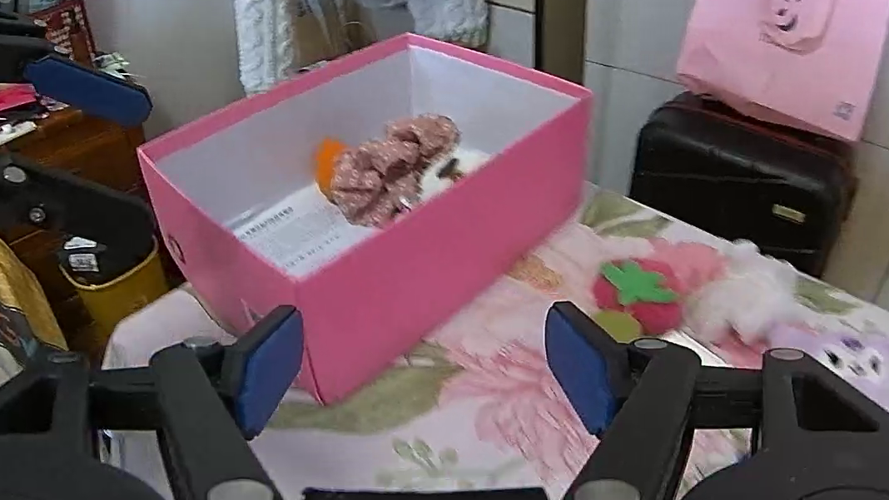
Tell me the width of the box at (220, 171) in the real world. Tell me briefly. 32.3 cm or so.
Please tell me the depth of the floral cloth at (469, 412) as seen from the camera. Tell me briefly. Roughly 35.5 cm.
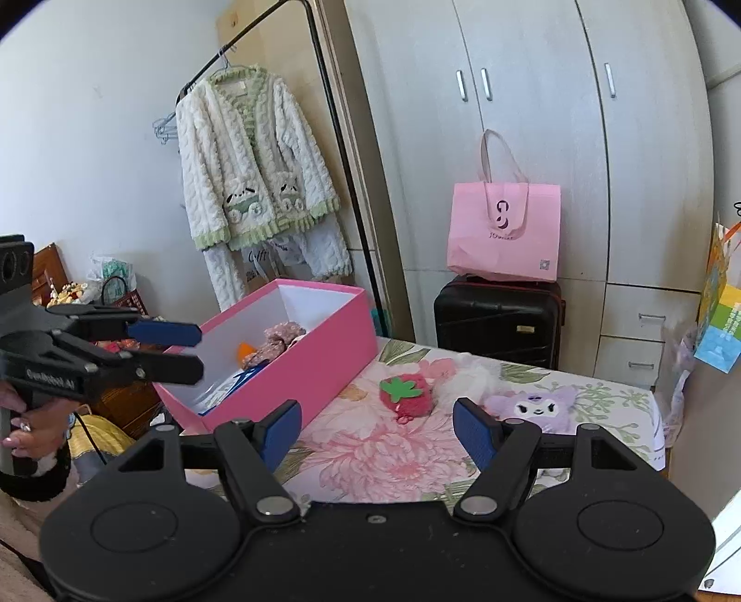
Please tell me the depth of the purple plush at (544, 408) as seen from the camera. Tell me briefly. Roughly 32.1 cm.
